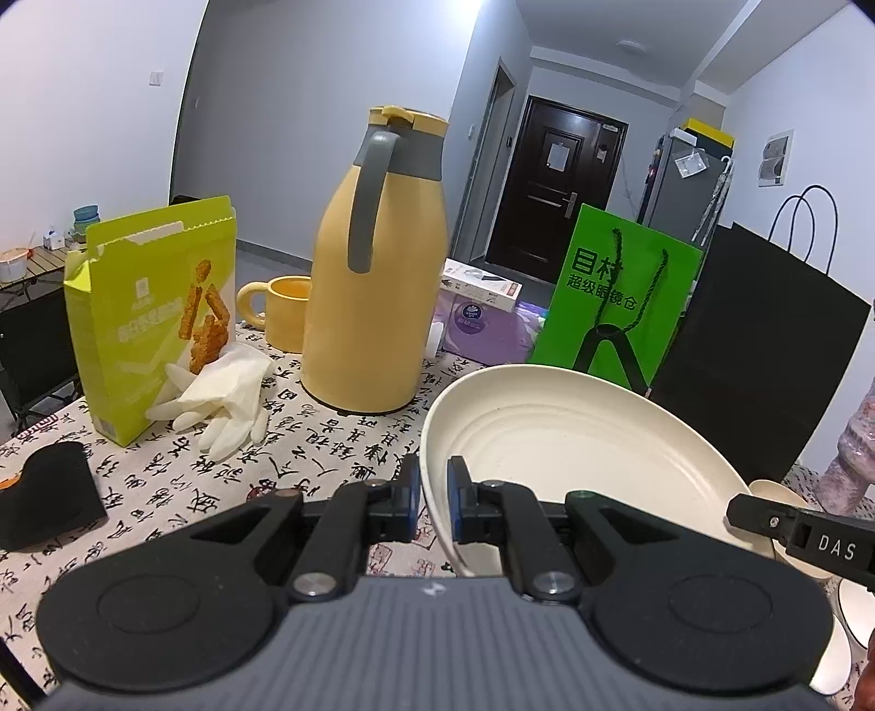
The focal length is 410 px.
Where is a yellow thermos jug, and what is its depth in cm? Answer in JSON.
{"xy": [378, 285], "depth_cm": 37.9}
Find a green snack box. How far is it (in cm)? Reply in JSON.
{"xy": [153, 312], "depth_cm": 30.7}
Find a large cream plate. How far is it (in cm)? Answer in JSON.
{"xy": [575, 443], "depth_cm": 21.7}
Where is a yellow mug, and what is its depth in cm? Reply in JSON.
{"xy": [279, 309], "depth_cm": 50.3}
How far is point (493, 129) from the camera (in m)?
3.630
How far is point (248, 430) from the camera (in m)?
0.360
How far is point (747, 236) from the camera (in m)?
0.403
